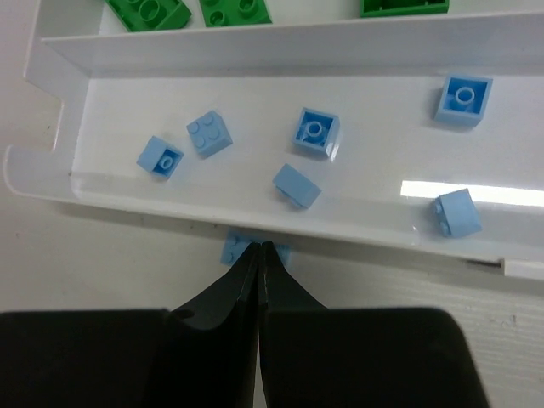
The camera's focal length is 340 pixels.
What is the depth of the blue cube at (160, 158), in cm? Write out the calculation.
Physical size ≈ 1.7 cm
Edges: (144, 149), (175, 167)
Size in pixels = √((175 - 144)² + (167 - 149)²) = 36 px
Depth = focal length · physical size / size in pixels = 340 · 1.7 / 36 = 16.1 cm
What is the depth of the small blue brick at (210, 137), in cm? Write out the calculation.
Physical size ≈ 1.8 cm
Edges: (201, 117), (218, 152)
Size in pixels = √((218 - 201)² + (152 - 117)²) = 39 px
Depth = focal length · physical size / size in pixels = 340 · 1.8 / 39 = 15.7 cm
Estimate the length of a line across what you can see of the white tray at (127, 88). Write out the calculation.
Physical size ≈ 8.4 cm
Edges: (273, 229), (279, 24)
Size in pixels = √((279 - 273)² + (229 - 24)²) = 205 px
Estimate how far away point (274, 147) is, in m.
0.157
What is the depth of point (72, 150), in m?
0.190
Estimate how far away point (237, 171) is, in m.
0.161
